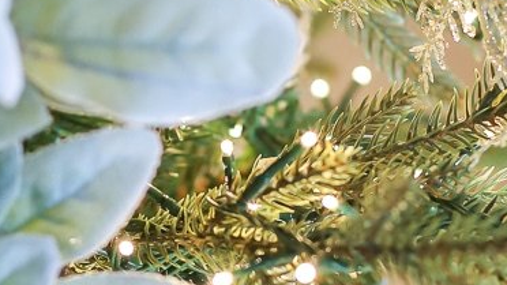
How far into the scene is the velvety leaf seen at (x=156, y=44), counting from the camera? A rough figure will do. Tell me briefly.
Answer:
Approximately 52 cm.
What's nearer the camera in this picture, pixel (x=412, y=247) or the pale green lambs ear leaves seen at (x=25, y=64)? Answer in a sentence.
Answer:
The pale green lambs ear leaves seen at (x=25, y=64) is nearer.
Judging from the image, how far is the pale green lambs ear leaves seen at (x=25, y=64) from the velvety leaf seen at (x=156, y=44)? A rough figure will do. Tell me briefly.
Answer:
Close to 4 cm.
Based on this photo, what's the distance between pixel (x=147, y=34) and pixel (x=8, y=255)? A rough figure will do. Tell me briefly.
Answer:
approx 9 cm
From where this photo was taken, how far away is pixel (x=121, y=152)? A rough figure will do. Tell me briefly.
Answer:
Somewhere near 57 cm.
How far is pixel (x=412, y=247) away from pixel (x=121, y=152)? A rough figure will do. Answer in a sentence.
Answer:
I'd say 30 cm.
